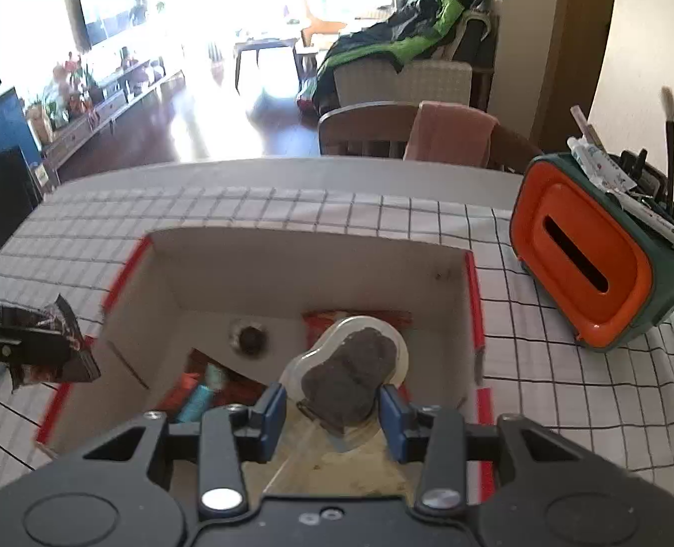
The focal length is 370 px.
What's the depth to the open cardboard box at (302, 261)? approximately 30.4 centimeters
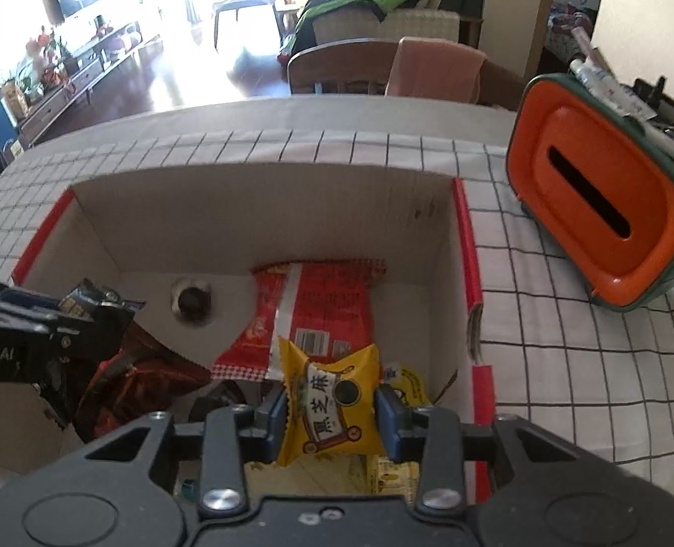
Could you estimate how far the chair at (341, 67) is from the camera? approximately 59.7 centimeters
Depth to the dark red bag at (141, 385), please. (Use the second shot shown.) approximately 18.9 centimeters
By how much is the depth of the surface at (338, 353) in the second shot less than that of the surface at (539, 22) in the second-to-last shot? 117.2 centimeters
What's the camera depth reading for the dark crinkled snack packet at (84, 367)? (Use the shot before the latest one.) approximately 15.8 centimeters
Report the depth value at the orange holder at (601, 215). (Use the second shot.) approximately 22.8 centimeters
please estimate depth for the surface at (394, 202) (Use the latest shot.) approximately 22.2 centimeters
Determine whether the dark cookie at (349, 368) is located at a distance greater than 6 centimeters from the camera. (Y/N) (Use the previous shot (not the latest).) Y
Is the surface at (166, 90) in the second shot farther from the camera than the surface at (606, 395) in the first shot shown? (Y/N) Y
